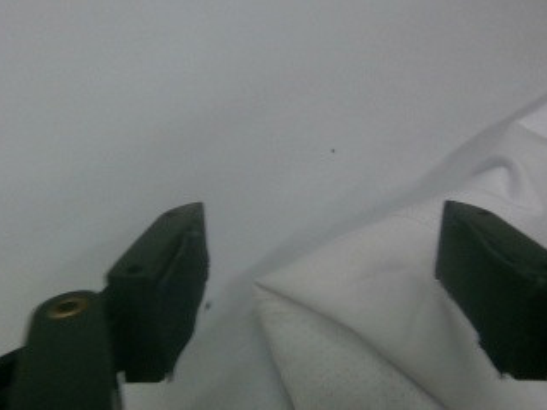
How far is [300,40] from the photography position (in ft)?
0.68

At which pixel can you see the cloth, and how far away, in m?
(522,196), 0.159 m

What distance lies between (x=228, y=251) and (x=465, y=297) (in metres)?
0.08

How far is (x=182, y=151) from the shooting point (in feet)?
0.54

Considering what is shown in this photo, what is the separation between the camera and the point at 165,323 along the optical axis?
0.235ft

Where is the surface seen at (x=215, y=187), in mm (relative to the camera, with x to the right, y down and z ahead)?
(-24, -7, 155)

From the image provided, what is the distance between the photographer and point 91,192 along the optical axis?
0.15 metres

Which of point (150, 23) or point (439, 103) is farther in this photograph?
point (150, 23)

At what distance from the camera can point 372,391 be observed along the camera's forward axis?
0.09m

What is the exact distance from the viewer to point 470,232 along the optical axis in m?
0.08

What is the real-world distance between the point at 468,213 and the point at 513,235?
0.040 ft

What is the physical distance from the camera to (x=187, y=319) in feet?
0.28

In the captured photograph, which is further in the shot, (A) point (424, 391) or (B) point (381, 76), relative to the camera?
(B) point (381, 76)

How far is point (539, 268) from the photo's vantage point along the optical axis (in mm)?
66

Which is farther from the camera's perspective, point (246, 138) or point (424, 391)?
point (246, 138)

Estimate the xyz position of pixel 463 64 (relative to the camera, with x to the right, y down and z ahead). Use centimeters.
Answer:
(10.6, -7.9, 20.2)

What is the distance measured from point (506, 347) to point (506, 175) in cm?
11.9

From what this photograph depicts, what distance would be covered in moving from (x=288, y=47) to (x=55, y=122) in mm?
122
